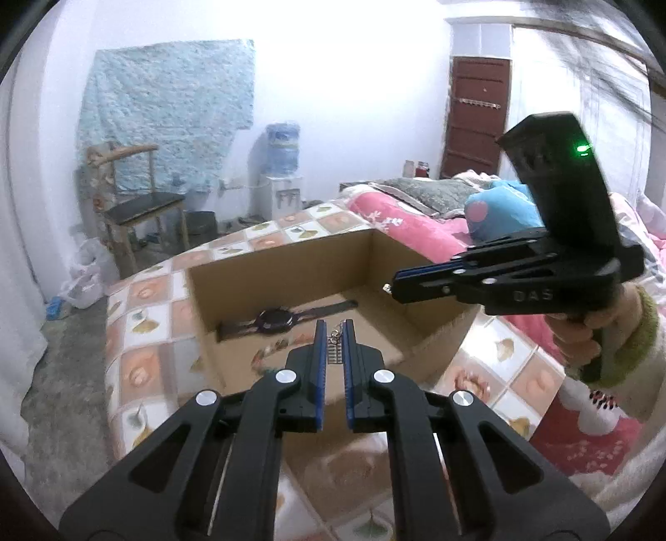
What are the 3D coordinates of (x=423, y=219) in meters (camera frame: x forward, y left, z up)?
(0.676, -0.248, 0.129)

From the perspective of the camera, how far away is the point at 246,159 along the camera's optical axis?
5.508 feet

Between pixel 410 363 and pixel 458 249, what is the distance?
0.425 m

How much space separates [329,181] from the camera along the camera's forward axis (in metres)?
2.140

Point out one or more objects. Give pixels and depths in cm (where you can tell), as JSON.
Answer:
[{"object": "tiled table", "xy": [141, 291], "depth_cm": 38.1}, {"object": "wooden chair", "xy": [137, 204], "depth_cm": 97.0}, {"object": "dark wristwatch", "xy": [274, 321], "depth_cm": 34.6}, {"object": "green-cuffed sleeve", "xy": [639, 352]}, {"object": "pink blanket", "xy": [416, 225], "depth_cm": 64.1}, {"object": "open cardboard box", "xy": [291, 262], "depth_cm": 35.5}]

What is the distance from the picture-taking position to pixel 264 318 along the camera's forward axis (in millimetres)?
348

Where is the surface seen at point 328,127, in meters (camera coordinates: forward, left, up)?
(1.881, 0.056, 1.138)

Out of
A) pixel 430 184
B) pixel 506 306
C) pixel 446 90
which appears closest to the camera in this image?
pixel 506 306

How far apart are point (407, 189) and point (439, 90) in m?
2.543

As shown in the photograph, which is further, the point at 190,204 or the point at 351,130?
the point at 351,130

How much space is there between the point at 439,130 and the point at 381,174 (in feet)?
3.558

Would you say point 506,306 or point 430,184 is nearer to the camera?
point 506,306

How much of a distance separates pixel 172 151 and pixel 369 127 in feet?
5.457

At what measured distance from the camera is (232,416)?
0.212 feet

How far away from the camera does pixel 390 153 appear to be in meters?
2.346

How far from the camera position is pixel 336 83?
5.639 ft

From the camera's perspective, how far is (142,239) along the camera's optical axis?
138.2 cm

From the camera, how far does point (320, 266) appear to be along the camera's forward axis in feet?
1.268
